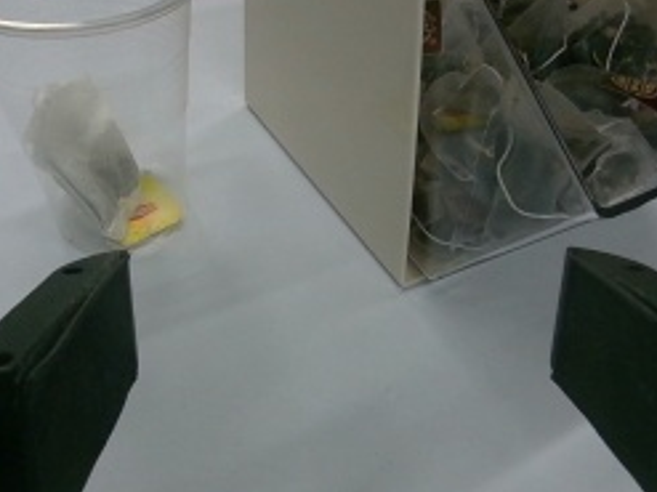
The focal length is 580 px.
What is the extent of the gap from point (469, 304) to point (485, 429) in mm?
47

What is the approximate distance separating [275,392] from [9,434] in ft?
0.40

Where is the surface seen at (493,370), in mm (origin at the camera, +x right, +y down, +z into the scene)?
(54, 41, 193)

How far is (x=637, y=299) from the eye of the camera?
3.20 inches

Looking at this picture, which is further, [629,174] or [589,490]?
[589,490]

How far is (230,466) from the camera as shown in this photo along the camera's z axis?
16.2 cm

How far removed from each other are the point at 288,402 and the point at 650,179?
11.7 centimetres

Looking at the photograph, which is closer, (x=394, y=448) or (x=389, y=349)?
(x=394, y=448)

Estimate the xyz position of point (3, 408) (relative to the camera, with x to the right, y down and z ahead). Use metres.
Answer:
(-0.036, 0.018, 0.062)

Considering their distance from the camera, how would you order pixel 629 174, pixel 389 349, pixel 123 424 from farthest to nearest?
pixel 389 349, pixel 123 424, pixel 629 174

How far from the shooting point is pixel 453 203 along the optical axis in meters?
0.18

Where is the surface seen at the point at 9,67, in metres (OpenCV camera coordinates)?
(-0.082, -0.045, 0.142)

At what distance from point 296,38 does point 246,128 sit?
63mm

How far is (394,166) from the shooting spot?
18.6 cm

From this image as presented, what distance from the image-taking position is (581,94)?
0.19 m

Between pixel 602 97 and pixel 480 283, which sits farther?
pixel 480 283

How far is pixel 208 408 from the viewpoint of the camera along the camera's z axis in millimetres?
173

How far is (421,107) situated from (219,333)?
0.318 feet

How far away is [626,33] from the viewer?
0.22m

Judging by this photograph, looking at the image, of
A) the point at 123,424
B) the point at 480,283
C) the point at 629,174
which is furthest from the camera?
the point at 480,283

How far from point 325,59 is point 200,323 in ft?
0.33

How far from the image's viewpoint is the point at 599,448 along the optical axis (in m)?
0.18

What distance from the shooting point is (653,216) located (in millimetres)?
250
